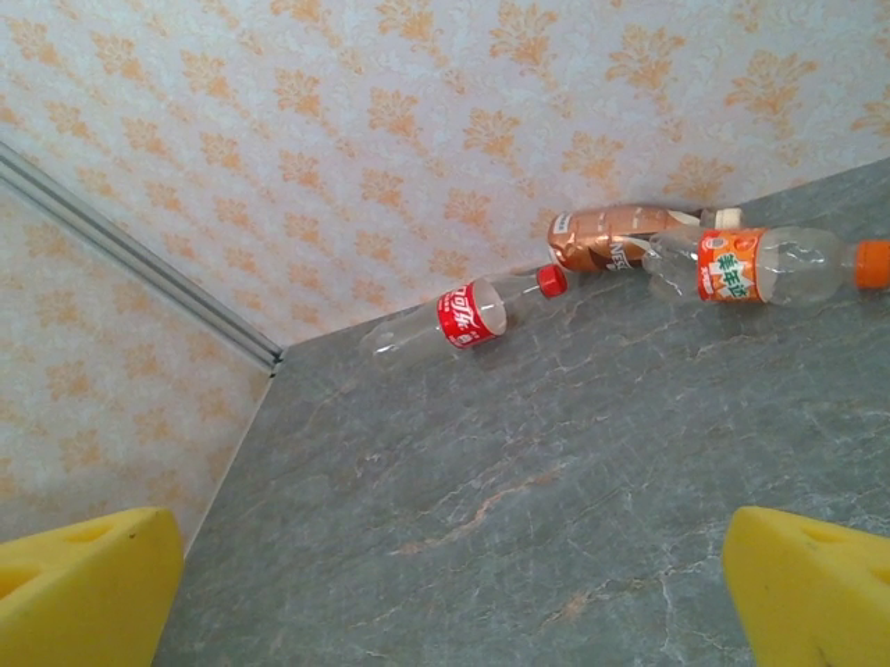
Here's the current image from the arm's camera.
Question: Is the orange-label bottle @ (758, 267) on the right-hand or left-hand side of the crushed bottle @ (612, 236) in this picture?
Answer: right

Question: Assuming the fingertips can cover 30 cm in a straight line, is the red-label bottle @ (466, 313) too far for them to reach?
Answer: yes

